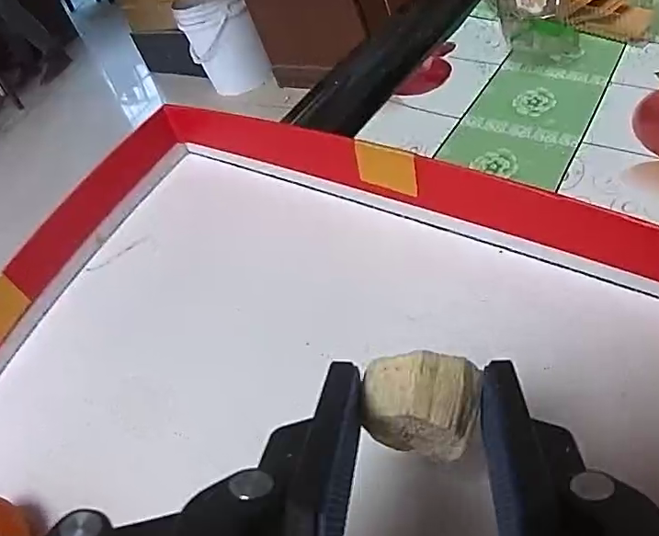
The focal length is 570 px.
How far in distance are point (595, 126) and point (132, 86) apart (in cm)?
236.6

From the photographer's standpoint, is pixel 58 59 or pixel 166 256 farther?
pixel 58 59

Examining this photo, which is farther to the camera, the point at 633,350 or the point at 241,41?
the point at 241,41

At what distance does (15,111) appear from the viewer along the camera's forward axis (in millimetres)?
2702

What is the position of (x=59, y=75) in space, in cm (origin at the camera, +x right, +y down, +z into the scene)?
(-153.4, -102.1, 276.0)

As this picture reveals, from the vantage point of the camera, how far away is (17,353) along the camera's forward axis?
8.71 inches

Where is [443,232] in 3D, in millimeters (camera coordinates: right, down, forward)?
(40, -13, 196)

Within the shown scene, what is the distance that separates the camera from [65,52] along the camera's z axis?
3012mm

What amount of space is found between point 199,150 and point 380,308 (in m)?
0.130

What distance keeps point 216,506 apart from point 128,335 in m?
0.145

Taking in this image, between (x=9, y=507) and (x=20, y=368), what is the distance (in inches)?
3.02

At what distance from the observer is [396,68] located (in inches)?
11.40

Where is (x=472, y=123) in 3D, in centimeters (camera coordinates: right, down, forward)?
(6.4, -6.6, 24.6)

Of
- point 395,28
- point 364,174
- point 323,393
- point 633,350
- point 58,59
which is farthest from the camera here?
point 58,59

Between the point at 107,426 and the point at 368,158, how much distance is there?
134 mm

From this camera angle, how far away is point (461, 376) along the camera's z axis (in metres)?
0.118

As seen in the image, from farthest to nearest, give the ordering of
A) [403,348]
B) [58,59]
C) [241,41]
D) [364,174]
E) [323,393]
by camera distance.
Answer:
1. [58,59]
2. [241,41]
3. [364,174]
4. [403,348]
5. [323,393]

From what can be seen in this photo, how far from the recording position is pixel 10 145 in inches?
94.55

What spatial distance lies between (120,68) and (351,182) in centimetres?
263.2

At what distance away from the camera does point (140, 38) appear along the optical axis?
2.144 metres

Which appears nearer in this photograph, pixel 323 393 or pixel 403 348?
pixel 323 393

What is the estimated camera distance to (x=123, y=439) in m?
0.181

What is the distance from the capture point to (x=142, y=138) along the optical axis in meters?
0.249
